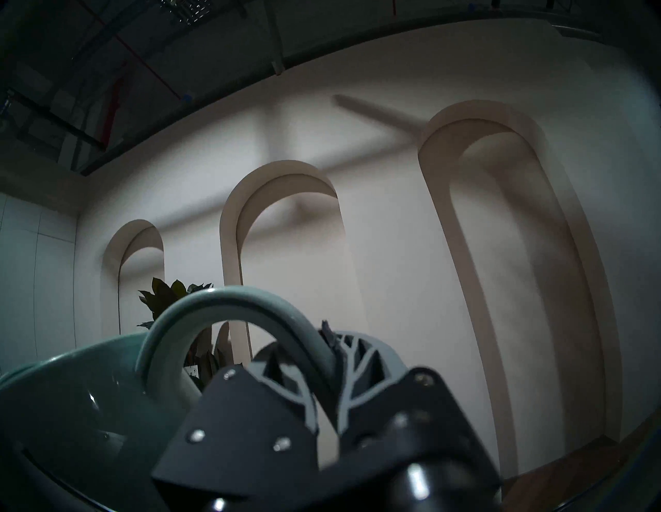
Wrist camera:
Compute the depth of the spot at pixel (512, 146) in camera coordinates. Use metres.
1.453 m
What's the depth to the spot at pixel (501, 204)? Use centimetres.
140.5 cm
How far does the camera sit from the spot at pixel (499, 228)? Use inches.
54.2 in
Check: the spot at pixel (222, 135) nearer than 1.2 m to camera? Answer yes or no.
No
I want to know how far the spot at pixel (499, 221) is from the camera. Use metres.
1.385 m
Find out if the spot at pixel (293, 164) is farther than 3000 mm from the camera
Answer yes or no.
No
